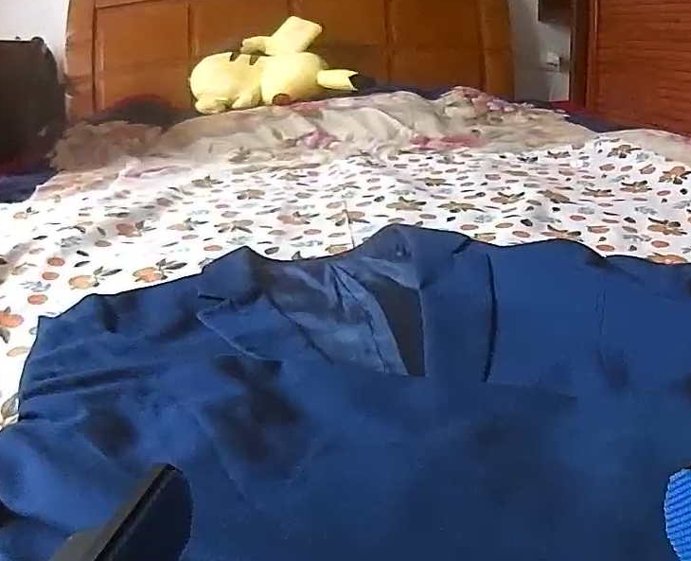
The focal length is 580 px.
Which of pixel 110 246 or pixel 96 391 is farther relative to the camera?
pixel 110 246

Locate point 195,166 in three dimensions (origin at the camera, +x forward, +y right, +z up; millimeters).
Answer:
(1180, -317, 239)

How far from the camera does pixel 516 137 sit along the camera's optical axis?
50.47 inches

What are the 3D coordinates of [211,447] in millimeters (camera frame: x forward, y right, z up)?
(262, -65, -77)

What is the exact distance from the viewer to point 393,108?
4.962 feet

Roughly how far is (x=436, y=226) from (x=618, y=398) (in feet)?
1.29

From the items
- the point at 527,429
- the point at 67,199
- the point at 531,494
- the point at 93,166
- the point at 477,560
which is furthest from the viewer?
the point at 93,166

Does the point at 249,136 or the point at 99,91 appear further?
the point at 99,91

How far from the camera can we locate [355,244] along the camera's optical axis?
62.0cm

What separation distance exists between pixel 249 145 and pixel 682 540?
53.52 inches

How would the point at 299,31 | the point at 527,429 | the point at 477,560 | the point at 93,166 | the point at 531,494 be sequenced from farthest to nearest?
the point at 299,31, the point at 93,166, the point at 527,429, the point at 531,494, the point at 477,560

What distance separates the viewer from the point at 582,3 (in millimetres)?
1513

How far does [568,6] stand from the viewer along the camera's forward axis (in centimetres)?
180.3

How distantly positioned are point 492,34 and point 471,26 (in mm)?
81

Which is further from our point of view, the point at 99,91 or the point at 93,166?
the point at 99,91

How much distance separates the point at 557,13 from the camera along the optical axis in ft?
6.16

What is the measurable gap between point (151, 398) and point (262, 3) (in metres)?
1.72

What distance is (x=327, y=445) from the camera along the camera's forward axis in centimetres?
27.9

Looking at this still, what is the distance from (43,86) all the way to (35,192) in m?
0.61

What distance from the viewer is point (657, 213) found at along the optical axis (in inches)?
25.61

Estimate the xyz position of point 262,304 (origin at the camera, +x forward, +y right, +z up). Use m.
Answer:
(0.453, -0.065, -0.018)

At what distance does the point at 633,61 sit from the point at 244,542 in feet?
5.16

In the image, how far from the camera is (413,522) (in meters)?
0.21
